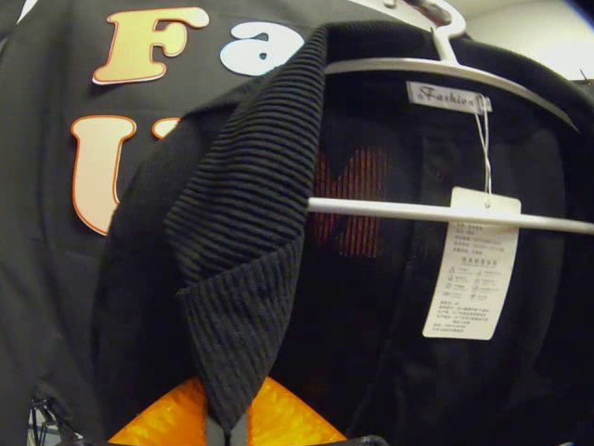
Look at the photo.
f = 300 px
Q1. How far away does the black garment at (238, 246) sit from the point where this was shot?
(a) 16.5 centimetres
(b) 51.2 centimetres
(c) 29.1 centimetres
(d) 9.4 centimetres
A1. d

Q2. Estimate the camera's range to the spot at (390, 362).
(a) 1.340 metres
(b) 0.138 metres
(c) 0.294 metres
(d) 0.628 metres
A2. b

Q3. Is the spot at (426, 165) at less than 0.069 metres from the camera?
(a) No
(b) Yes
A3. a

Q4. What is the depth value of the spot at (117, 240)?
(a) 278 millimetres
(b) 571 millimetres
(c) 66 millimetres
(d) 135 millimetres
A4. d

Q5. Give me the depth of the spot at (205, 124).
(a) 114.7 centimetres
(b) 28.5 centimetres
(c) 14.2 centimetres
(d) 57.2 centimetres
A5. c

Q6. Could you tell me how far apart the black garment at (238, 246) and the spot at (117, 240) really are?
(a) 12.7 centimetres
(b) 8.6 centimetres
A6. b

